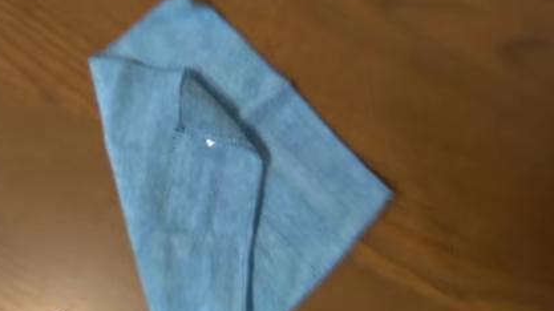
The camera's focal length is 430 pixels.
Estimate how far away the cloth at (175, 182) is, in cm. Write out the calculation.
Real span ≈ 25.9 cm
Edges: (97, 99), (293, 309)
Span in the image = √((293 − 97)² + (309 − 99)²) = 287 px
Distance from the camera = focal length × real span / span in the image = 430 × 25.9 / 287 = 38.8 cm
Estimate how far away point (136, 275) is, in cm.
37.0
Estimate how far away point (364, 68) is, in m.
0.412
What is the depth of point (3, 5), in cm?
42.1
